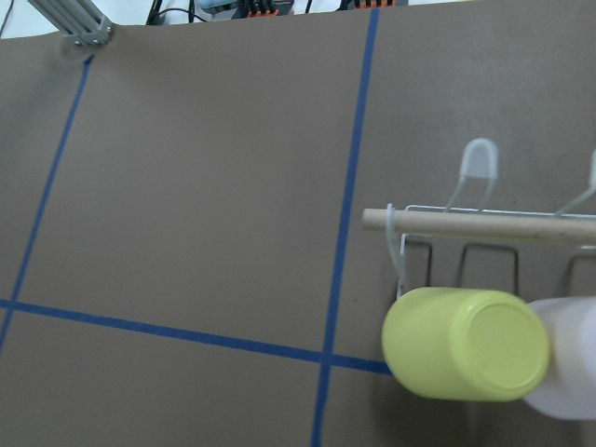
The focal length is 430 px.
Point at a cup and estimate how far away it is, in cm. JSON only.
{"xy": [458, 344], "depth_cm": 22.1}
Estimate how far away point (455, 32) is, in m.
0.47
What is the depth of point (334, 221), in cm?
43.8
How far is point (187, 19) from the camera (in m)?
0.71
